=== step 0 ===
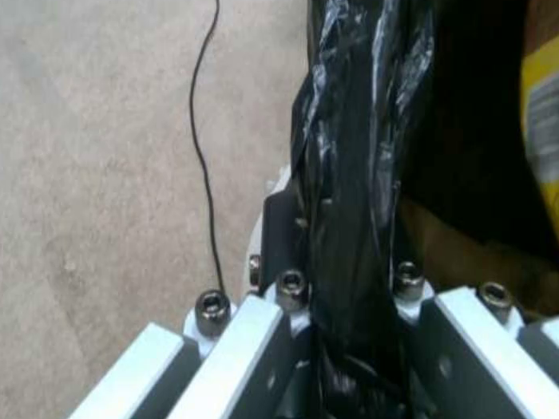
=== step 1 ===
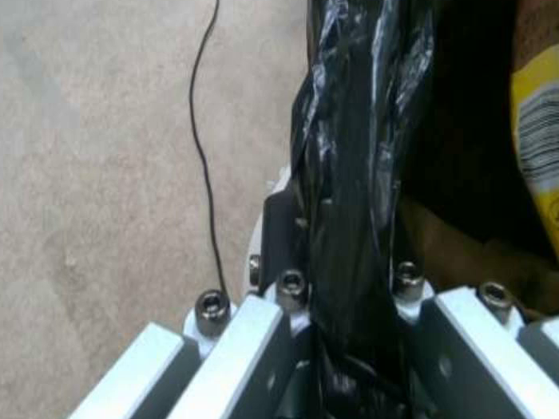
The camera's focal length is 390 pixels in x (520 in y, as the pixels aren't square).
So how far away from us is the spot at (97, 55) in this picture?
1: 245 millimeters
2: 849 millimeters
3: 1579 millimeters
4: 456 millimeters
2: 849 millimeters
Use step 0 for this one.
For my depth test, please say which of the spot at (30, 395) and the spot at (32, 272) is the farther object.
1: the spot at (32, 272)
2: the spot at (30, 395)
1: the spot at (32, 272)
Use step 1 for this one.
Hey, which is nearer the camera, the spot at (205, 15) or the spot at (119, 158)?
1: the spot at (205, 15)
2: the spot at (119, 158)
2: the spot at (119, 158)
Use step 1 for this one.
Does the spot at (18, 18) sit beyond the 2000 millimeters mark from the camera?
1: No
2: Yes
1: No
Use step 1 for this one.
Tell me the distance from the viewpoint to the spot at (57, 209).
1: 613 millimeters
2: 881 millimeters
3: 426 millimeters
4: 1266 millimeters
1: 613 millimeters
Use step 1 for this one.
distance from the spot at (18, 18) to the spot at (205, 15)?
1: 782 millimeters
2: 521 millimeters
2: 521 millimeters
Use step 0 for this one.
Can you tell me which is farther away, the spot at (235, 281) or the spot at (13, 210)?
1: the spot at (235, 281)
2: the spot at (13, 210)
2: the spot at (13, 210)
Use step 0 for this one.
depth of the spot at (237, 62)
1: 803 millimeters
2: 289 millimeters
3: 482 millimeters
1: 803 millimeters
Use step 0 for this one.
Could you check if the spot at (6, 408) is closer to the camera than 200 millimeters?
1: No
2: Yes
1: No
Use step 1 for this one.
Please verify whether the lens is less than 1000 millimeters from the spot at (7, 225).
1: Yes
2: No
1: Yes
